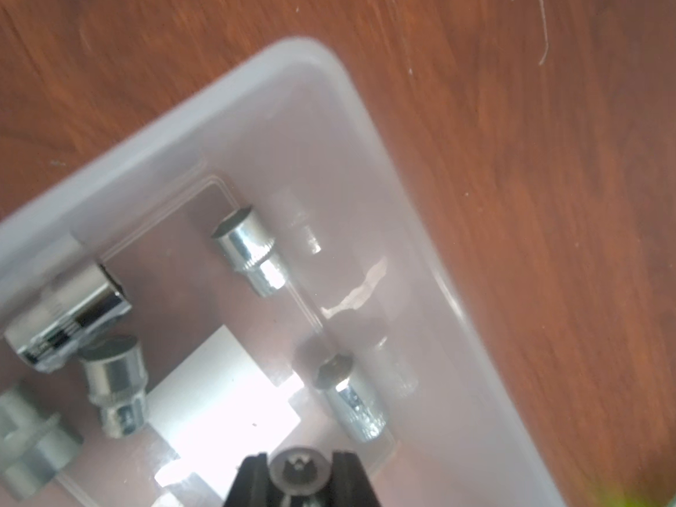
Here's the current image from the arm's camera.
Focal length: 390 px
Question: Scanning the picture left to right like English text, which would you reach first, the shiny steel socket @ (111,359) or the small metal socket @ (246,243)?
Answer: the shiny steel socket

Question: Picture this frame reflected across its vertical center line. On which side of the shiny steel socket @ (111,359), left or right, does the small metal socket @ (246,243) land?
Answer: left

